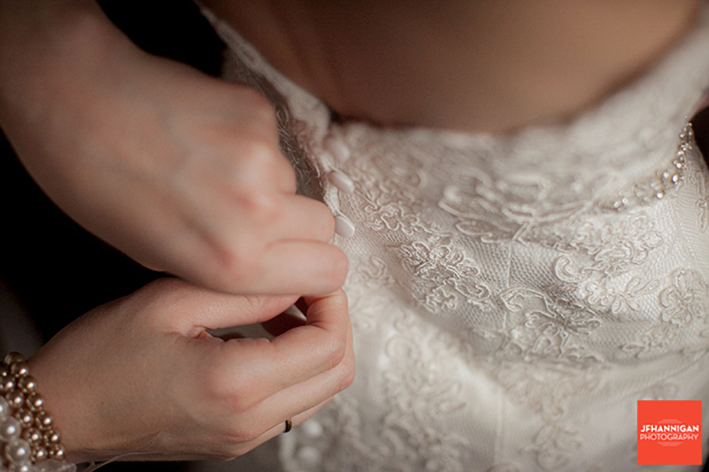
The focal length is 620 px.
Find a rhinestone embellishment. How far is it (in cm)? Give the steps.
Location: (660, 177)
Opposite edges: (622, 210), (693, 132)
Span in pixels = sqrt((693 - 622)^2 + (210 - 132)^2) = 105 px
Real span: about 4.5 cm
Distance from the camera = focal length * real span / span in pixels = 620 * 4.5 / 105 = 26.6 cm
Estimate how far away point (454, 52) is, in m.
0.214
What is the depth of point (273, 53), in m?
0.256
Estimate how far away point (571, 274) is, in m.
0.282
